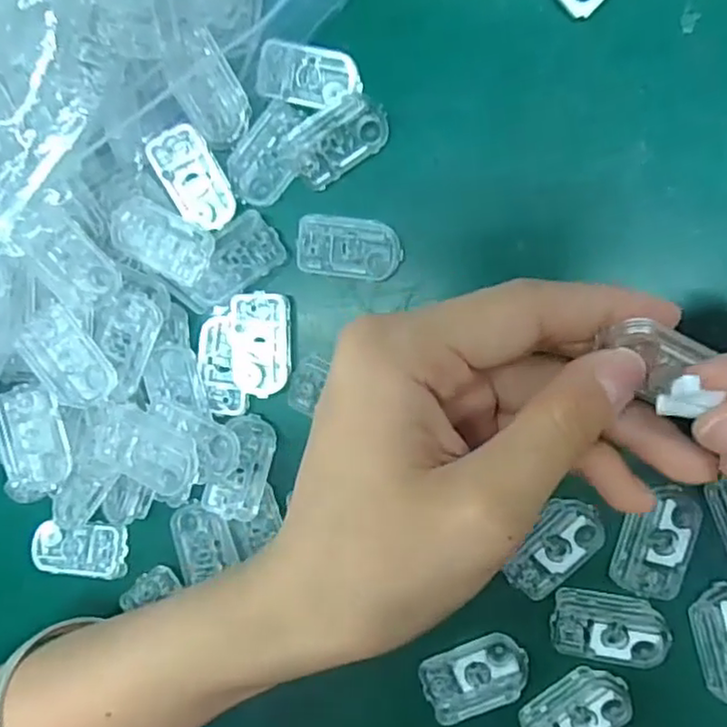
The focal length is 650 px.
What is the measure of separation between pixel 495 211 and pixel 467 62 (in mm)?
53

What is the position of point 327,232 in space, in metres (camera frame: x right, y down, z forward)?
(-0.013, -0.046, 0.229)

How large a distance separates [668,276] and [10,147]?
0.682 feet

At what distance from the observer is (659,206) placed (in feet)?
0.714

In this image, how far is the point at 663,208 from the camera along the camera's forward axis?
0.713 ft

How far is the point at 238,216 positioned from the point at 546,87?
0.116m

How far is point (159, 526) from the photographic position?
24.9 centimetres

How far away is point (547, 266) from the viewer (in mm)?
228

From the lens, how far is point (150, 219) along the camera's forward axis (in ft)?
0.748

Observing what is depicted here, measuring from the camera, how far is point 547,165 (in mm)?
225

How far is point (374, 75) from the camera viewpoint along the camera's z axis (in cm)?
22.9

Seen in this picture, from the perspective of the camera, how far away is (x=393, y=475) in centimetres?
14.2

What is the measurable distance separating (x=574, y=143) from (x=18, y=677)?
0.838 ft

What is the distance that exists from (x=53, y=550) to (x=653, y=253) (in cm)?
24.8

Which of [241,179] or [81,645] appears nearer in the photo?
[81,645]

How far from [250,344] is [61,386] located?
67 mm

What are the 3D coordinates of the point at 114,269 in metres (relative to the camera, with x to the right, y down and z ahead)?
(-0.087, -0.033, 0.228)

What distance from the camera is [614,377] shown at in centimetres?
15.7

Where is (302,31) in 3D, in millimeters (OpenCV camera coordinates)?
(-21, -116, 228)
